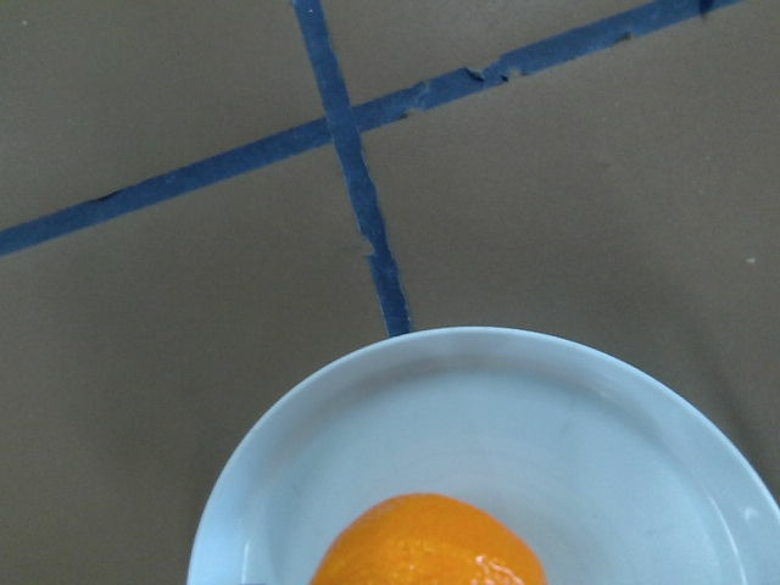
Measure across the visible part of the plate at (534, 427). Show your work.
Real size ≈ 15.1 cm
Edge pixels: (232, 456), (741, 456)
Size in the image = 741 - 232 = 509 px
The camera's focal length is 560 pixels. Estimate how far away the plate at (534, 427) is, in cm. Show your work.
Distance from the camera = focal length × real size / size in the image = 560 × 15.1 / 509 = 16.6 cm
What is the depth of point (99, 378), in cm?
20.6
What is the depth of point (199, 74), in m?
0.203
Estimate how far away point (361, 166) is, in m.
0.193
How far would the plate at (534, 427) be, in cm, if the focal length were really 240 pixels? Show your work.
Distance from the camera = focal length × real size / size in the image = 240 × 15.1 / 509 = 7.1 cm
